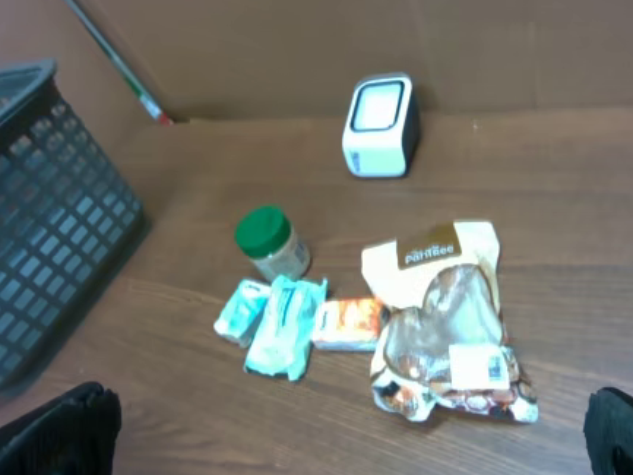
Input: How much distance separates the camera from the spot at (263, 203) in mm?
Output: 744
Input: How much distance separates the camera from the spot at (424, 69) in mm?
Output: 676
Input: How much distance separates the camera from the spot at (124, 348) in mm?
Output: 664
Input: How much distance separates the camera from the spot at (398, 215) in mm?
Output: 610
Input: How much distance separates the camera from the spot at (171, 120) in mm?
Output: 1122
